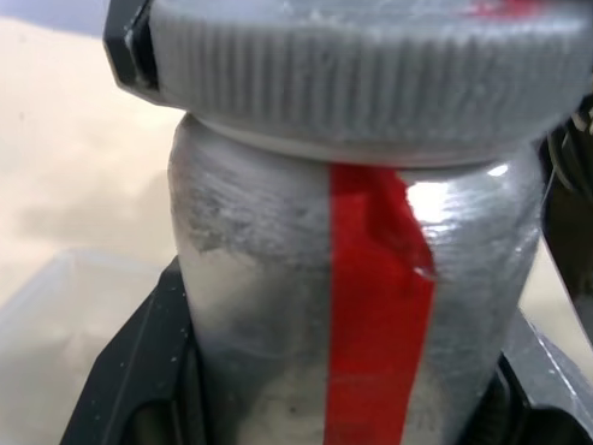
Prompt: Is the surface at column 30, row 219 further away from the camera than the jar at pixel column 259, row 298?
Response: Yes

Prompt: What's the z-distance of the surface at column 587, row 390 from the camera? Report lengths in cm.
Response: I'd say 6.2 cm.

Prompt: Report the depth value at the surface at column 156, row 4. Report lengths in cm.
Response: Depth: 5.7 cm.

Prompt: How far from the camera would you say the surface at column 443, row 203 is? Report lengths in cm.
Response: I'd say 5.4 cm.

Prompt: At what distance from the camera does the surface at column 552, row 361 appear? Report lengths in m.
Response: Roughly 0.064 m from the viewpoint.

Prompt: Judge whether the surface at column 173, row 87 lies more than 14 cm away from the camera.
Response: No

